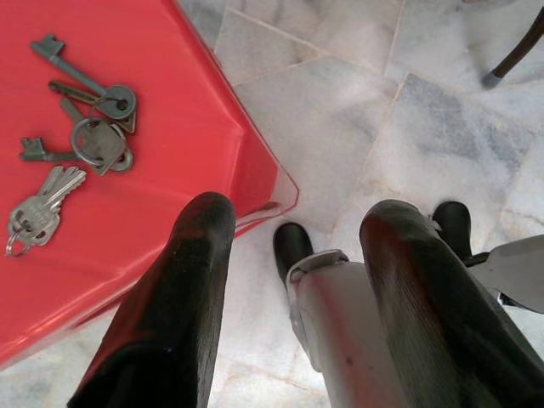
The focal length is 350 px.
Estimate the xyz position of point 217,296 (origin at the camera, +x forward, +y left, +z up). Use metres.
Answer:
(0.076, 0.013, -0.020)

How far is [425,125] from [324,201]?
0.234m

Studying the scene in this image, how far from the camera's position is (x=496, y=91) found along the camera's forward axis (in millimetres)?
636

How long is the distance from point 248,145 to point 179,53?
0.066m

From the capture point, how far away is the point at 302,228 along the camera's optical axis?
630mm

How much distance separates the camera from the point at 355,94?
24.94 inches

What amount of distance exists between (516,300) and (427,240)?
1.591 ft

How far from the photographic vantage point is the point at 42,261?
0.659 ft

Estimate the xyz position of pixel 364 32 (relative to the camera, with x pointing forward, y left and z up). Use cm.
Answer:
(63.0, -16.0, 31.3)

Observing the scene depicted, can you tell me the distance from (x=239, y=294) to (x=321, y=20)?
1.713ft

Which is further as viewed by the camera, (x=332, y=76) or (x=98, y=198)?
(x=332, y=76)

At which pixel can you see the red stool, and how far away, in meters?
(127, 212), 0.199 meters

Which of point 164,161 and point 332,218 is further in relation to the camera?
point 332,218

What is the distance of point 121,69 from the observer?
0.197 m

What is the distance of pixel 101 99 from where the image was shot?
18.3 centimetres

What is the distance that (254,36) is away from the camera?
2.061 feet

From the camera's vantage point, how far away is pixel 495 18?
2.070 feet

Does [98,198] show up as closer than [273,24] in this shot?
Yes
